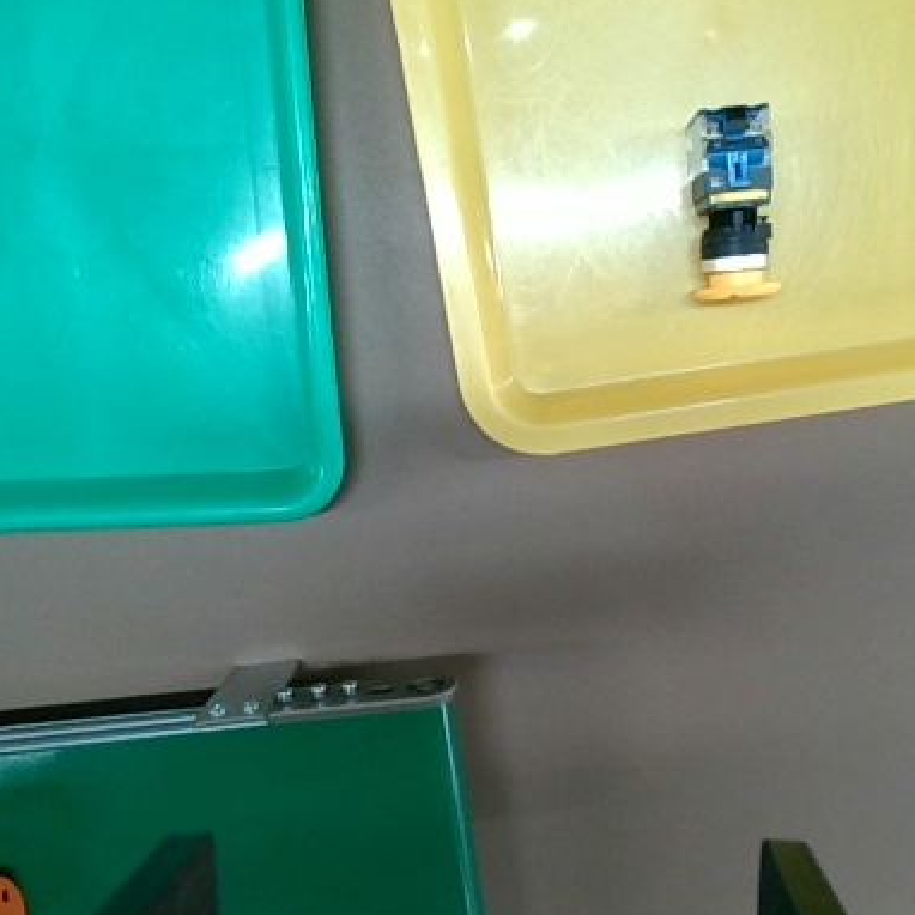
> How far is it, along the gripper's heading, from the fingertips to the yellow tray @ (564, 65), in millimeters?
around 272 mm
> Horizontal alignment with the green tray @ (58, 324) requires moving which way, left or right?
left
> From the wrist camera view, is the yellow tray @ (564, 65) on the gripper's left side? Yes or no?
no
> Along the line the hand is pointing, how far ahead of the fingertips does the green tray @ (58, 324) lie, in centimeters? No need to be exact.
around 28 cm
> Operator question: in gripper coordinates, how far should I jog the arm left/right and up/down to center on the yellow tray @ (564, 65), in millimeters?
16 mm to the right and 233 mm up
